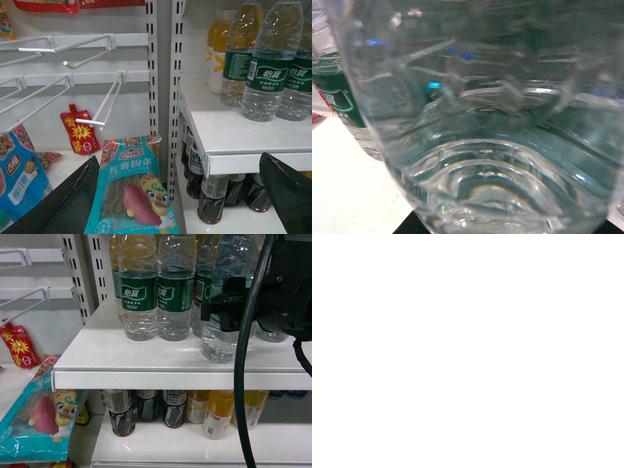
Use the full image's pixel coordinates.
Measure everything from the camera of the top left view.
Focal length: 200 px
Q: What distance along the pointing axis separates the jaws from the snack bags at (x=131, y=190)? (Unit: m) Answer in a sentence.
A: The forward offset of the snack bags at (x=131, y=190) from the gripper's fingertips along the gripper's pointing direction is 0.249 m.
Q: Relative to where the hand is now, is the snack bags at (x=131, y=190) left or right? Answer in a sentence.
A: In the photo, the snack bags at (x=131, y=190) are found to the left of the gripper.
